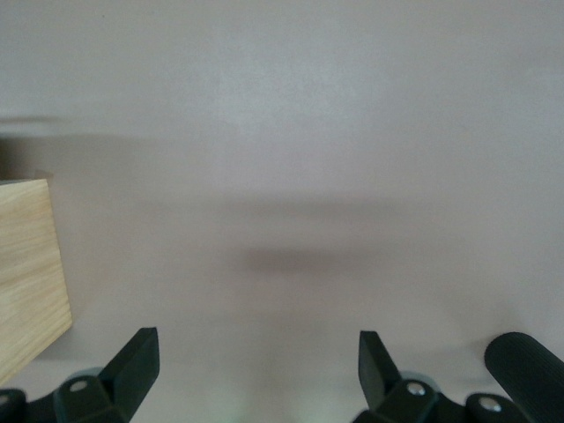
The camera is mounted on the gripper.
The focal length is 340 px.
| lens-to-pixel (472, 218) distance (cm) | 51.9 |
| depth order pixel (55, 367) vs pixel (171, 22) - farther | pixel (55, 367) |
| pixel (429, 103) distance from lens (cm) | 48.2 |
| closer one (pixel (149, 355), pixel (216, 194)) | pixel (149, 355) |
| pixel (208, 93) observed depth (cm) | 48.4 |
